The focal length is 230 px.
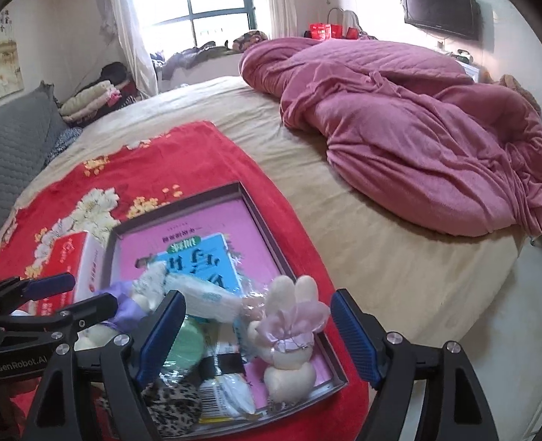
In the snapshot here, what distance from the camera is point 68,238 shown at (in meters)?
0.211

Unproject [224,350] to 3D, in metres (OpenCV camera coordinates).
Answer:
(-0.039, 0.111, 0.168)

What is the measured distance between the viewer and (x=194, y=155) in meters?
0.498

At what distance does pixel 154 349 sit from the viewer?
0.239ft

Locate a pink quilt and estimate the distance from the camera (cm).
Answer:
(420, 135), 28.5 cm

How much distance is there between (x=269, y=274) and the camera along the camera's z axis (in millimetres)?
255

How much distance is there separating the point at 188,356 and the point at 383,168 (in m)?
0.325

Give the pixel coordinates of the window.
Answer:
[202, 6]

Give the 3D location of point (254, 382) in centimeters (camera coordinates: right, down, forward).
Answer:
(-1.3, 14.7, 16.9)

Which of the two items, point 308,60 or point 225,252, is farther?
point 308,60

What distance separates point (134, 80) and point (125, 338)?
2677 mm

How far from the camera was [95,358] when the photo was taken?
0.184ft

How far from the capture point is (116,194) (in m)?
0.425

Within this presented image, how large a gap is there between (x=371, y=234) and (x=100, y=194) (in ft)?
1.870

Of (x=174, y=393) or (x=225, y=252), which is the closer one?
(x=174, y=393)

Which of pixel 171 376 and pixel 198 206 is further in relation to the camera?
pixel 198 206

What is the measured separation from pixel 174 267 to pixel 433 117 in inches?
18.91

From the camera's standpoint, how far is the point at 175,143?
555mm

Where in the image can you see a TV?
(440, 10)

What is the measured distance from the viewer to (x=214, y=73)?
2.361 m

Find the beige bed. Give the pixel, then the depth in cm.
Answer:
(390, 268), 25.1 cm
